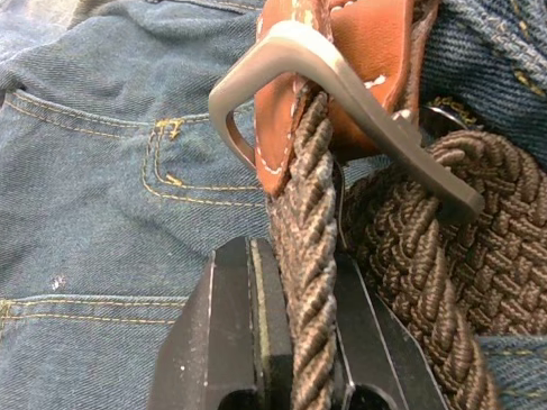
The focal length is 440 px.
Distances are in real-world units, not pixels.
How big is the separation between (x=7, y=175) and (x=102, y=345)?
114mm

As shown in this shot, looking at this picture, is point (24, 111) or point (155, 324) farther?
point (24, 111)

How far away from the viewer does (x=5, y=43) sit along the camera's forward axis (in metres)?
0.28

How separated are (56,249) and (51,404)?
0.07 meters

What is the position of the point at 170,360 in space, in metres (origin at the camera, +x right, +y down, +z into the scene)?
(-0.015, 0.022, 0.062)

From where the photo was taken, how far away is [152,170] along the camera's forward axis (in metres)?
0.18

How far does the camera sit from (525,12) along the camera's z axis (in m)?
0.08

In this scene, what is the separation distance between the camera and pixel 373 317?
0.07 m

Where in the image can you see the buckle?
(324,74)

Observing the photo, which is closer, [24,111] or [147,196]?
[147,196]

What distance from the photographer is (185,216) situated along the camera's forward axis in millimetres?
161

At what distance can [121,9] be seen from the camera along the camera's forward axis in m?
0.24

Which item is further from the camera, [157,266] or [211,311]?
[157,266]

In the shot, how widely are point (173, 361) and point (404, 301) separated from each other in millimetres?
38

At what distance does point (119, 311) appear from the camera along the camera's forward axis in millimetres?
162

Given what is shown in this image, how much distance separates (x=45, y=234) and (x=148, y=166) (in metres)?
0.06

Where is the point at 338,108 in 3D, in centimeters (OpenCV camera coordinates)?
(1.0, -1.5, 7.0)

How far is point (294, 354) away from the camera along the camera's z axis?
59mm

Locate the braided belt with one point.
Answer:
[430, 288]
